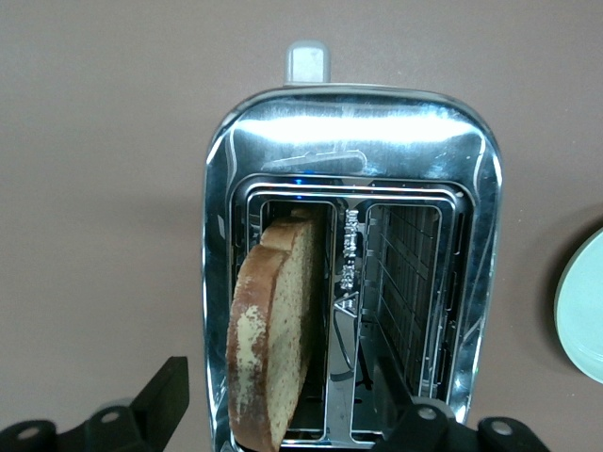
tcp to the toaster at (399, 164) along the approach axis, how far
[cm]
It's 1.5cm.
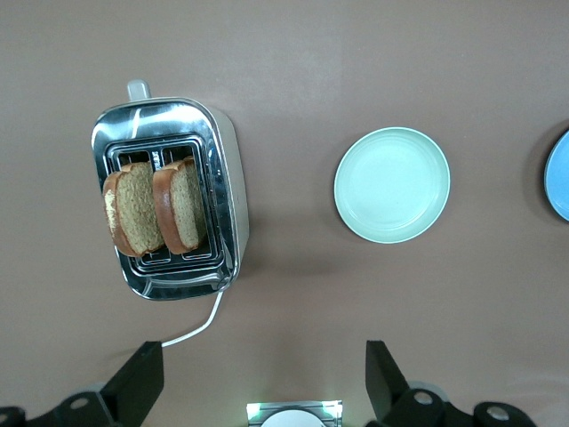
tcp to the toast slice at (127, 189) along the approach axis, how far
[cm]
It's 22.9cm.
